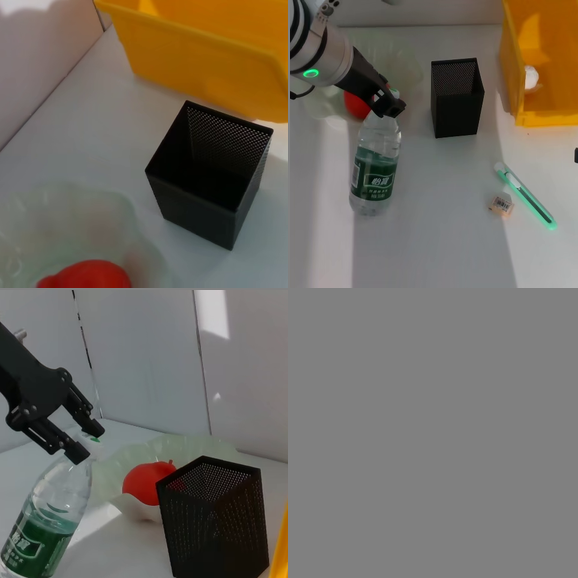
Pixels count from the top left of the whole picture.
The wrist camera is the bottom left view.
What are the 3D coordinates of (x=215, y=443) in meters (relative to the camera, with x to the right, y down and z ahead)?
(0.110, 0.014, 0.612)

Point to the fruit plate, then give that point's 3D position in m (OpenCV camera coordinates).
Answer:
[121, 468], at (-0.036, 0.054, 0.618)

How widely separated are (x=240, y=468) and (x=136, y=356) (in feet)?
1.648

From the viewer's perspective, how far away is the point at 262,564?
39.4cm

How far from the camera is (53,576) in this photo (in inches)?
17.68

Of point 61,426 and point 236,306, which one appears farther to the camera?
point 61,426

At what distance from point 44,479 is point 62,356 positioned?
2.053 ft

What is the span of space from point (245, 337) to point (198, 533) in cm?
34.8

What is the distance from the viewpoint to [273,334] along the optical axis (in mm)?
555

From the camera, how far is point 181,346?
27.93 inches

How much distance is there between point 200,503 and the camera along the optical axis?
1.109ft

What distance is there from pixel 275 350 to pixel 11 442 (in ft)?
2.102

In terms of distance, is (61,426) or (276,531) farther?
(61,426)

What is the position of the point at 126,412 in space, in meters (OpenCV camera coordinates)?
(-0.042, -0.053, 0.938)

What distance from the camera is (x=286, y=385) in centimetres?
56.5

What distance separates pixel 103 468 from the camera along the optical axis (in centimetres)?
60.4

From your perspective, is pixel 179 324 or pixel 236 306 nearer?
pixel 236 306

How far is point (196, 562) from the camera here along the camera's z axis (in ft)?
1.232
